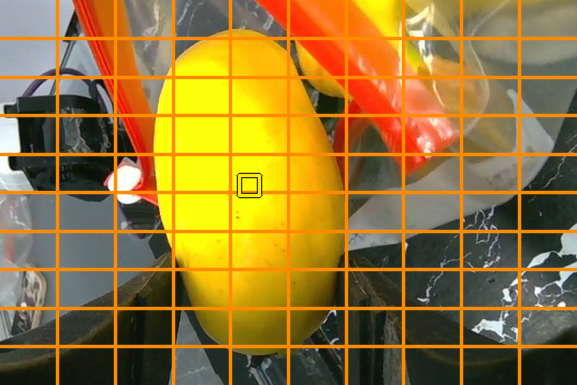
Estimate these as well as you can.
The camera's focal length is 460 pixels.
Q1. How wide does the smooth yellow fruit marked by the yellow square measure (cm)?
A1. about 5.2 centimetres

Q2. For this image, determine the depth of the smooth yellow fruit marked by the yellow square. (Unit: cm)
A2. about 12.2 centimetres

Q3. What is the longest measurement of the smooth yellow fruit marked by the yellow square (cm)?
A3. about 9.4 centimetres

